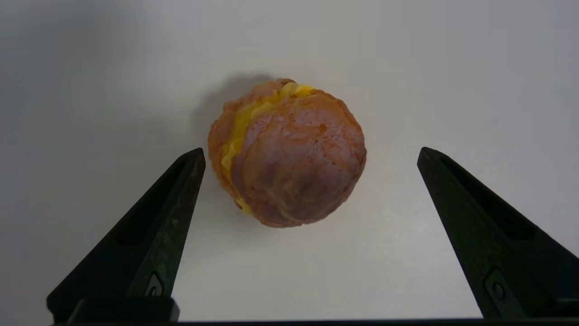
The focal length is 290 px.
Q1. what depth is the surface at <27, 228> at
Report lengths in mm.
A1. 179 mm

Q2. Estimate the distance from the camera to the surface at <33, 170>. Report lengths in mm.
A2. 177 mm

Q3. Tell me the distance from the camera to the surface at <400, 221>. Report lengths in mm.
A3. 188 mm

Q4. camera to the surface at <224, 199> distance pls
Report lengths in mm.
A4. 182 mm

Q5. Determine whether the surface at <176, 294> is positioned at a distance of less than 80 mm from the camera.
A5. nope

Q6. Is distance camera to the surface at <311, 300> smaller than 100 mm?
A6. nope

Q7. What's the camera depth reading for the surface at <533, 275> in mm?
A7. 66 mm

